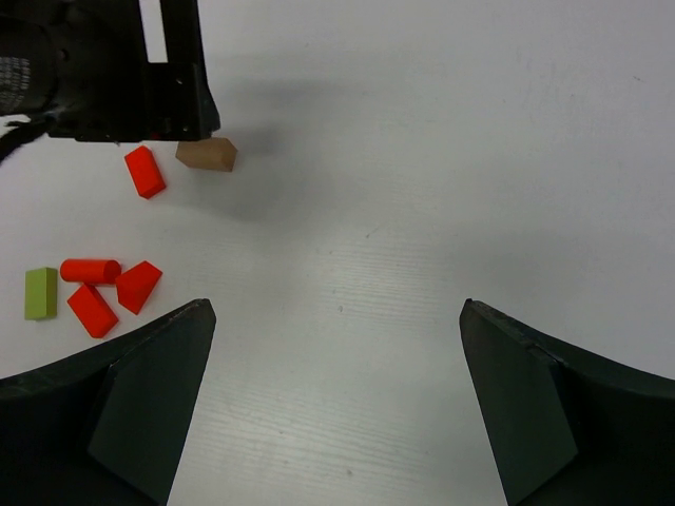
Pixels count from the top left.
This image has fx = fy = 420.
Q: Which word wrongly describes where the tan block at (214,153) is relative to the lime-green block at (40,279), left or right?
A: Left.
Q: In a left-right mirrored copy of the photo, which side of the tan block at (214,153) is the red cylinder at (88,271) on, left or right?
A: Right.
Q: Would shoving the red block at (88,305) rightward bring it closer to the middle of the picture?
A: Yes.
